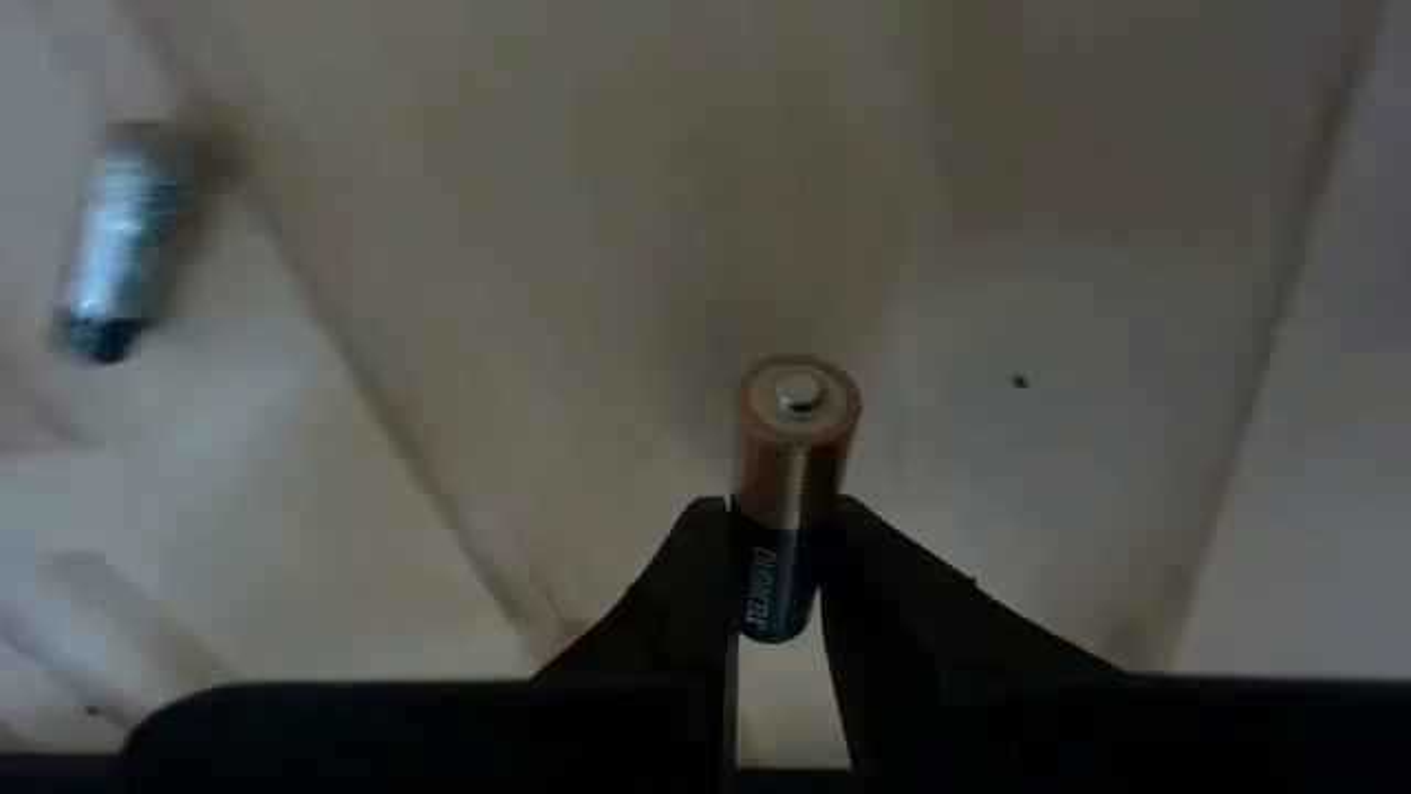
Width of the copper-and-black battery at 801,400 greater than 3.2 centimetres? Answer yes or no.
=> No.
